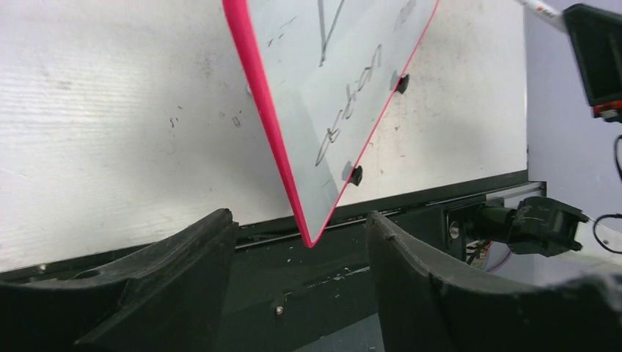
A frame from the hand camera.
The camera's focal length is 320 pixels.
### Would the white marker at x=549, y=15 be left of centre in a horizontally flipped copy of this image?
yes

### Suppose the white marker at x=549, y=15 and a cup placed at the exact middle of the image trade positions. Which way does the cup travel, right or left?
right

